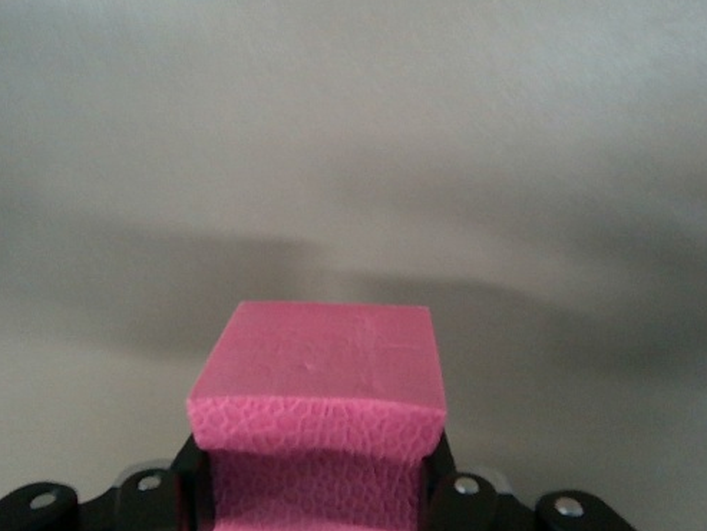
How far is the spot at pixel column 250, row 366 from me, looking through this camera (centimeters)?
Estimated at 14.0 centimeters.
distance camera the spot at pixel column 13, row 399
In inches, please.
Around 11.1 inches.
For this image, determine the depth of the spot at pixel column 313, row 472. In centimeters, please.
Somewhere near 13.5 centimeters.
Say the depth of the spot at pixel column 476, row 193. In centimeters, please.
It's roughly 24.7 centimeters from the lens.
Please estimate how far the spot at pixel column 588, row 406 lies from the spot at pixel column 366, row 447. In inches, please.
About 7.7 inches, straight-line.
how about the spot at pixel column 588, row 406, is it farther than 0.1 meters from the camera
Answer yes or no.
yes
